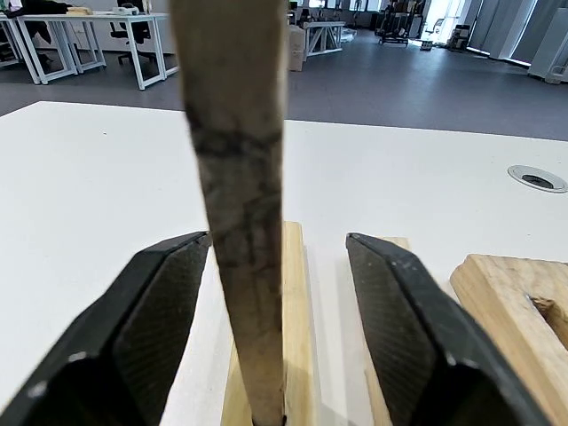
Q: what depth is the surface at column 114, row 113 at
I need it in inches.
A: 16.9
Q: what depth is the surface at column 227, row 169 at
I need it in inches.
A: 1.8
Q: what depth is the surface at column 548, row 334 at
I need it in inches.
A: 4.9
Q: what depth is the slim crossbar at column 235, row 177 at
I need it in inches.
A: 1.8
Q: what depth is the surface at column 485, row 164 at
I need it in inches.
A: 13.0
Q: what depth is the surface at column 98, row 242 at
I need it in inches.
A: 8.6
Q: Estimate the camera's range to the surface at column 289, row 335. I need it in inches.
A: 5.4
